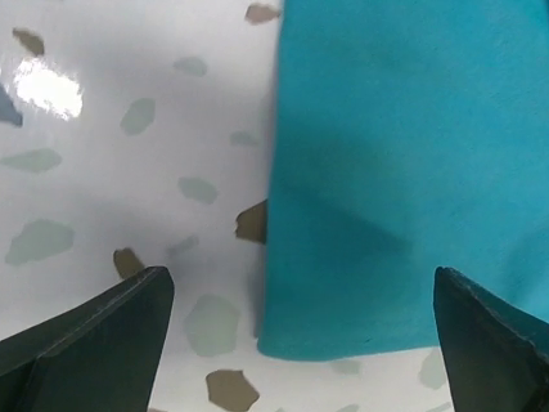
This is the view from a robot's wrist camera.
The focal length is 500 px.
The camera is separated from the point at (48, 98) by 0.136 meters.
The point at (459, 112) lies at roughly 0.145 meters from the camera.
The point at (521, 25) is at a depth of 0.137 meters.
